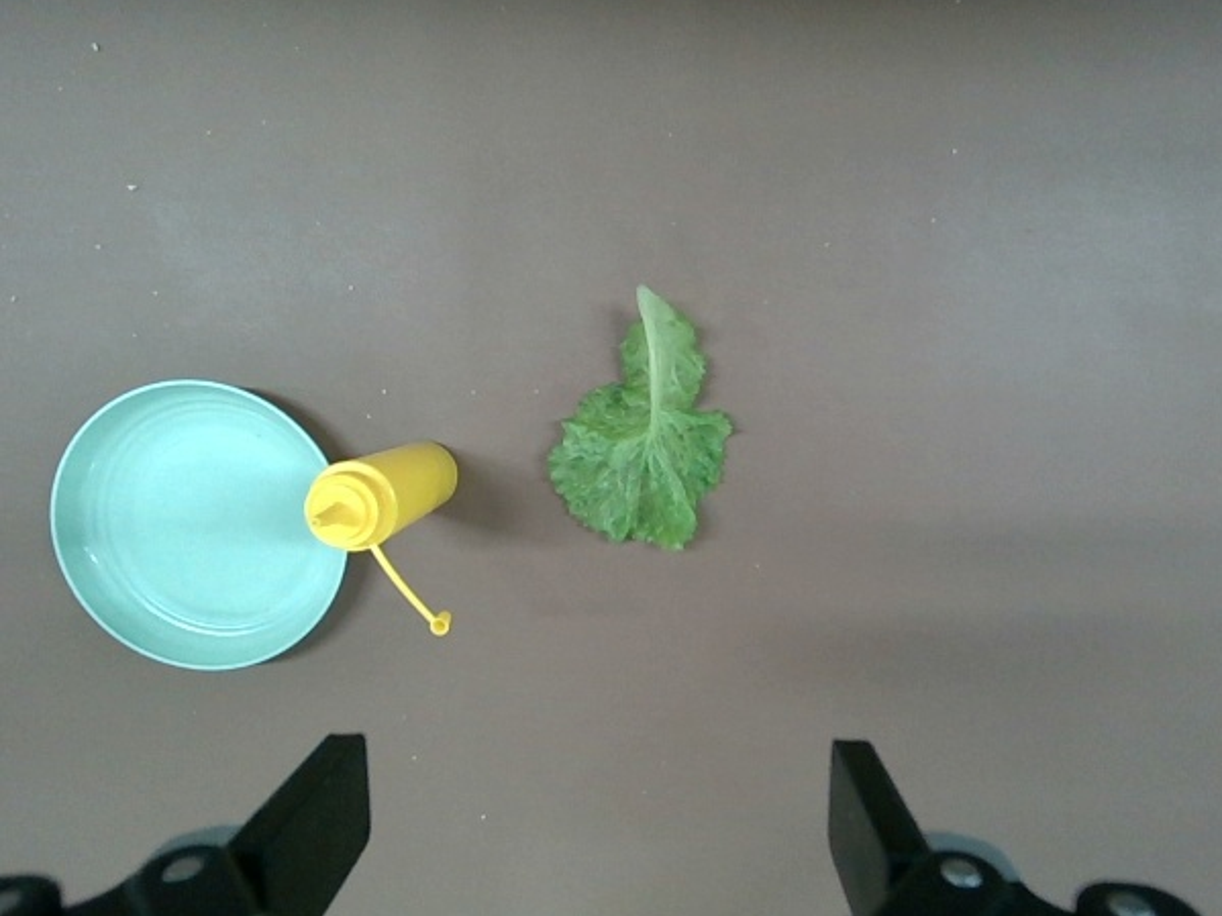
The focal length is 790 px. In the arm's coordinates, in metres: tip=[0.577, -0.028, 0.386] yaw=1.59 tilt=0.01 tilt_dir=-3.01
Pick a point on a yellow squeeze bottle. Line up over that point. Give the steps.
Yellow squeeze bottle: pixel (374, 496)
Going straight down, the gripper lands at: (637, 499)
Error right in the image ≈ -0.130 m
Error up in the image ≈ 0.022 m
Image right, in the arm's axes = (cos(yaw), sin(yaw)) = (cos(1.59), sin(1.59)) = (-0.019, 1.000)
Image up, in the arm's axes = (-sin(yaw), cos(yaw)) = (-1.000, -0.019)
Move = error right × image right + error up × image up = -0.130 × (-0.019, 1.000) + 0.022 × (-1.000, -0.019) = (-0.020, -0.130) m
New position = tip + move = (0.577, -0.028) + (-0.020, -0.130) = (0.557, -0.158) m
Length of the move = √((-0.020)² + (-0.130)²) = 0.132 m
Lined up before moving (within 0.02 m)? 0.132 ≥ 0.02, so no
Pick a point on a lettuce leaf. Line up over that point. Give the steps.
Lettuce leaf: pixel (637, 462)
Going straight down, the gripper lands at: (637, 499)
Error right in the image ≈ 0.000 m
Error up in the image ≈ 0.026 m
Image right, in the arm's axes = (cos(yaw), sin(yaw)) = (cos(1.59), sin(1.59)) = (-0.019, 1.000)
Image up, in the arm's axes = (-sin(yaw), cos(yaw)) = (-1.000, -0.019)
Move = error right × image right + error up × image up = 0.000 × (-0.019, 1.000) + 0.026 × (-1.000, -0.019) = (-0.026, 0.000) m
New position = tip + move = (0.577, -0.028) + (-0.026, 0.000) = (0.551, -0.028) m
Length of the move = √((-0.026)² + 0.000²) = 0.026 m
Lined up before moving (within 0.02 m)? 0.026 ≥ 0.02, so no
